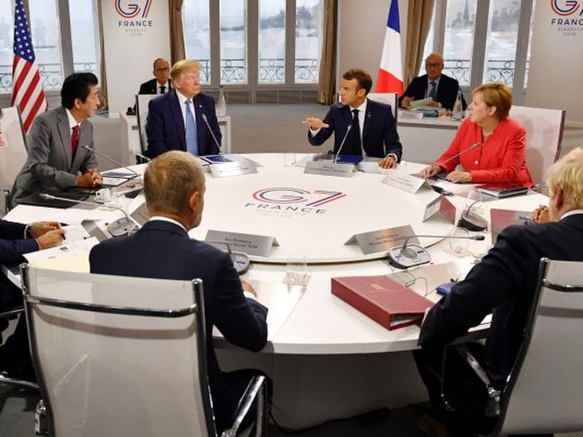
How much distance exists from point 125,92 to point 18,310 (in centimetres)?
776

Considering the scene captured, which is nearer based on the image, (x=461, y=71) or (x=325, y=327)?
(x=325, y=327)

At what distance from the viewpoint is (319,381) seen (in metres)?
2.59

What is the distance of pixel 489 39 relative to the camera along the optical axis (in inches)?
443

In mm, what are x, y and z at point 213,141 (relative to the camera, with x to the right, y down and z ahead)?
(-573, -565, 4844)

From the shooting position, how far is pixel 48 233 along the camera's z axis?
269cm

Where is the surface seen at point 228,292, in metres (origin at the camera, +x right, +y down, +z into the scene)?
(-0.17, 0.19, 1.72)

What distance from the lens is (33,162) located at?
3.73m

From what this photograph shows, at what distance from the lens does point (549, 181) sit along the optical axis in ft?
6.62

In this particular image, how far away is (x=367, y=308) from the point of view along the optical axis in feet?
7.00

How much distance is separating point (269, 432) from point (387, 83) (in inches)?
180

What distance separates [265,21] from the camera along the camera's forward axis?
1216 centimetres

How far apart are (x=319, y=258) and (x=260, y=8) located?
10307 millimetres

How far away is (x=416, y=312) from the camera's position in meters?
2.07

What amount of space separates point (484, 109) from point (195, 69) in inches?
76.7

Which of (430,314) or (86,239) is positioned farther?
(86,239)

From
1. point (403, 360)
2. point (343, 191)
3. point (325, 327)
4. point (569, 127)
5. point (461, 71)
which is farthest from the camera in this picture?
point (461, 71)

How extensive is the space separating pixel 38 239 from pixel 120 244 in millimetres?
1069

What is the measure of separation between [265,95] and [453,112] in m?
6.44

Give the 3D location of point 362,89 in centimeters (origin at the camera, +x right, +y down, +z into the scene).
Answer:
(49, -89, 454)

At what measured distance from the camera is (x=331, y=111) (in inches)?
187

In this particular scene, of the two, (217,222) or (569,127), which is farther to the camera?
(569,127)

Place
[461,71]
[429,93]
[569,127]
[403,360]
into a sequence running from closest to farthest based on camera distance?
[403,360], [429,93], [569,127], [461,71]
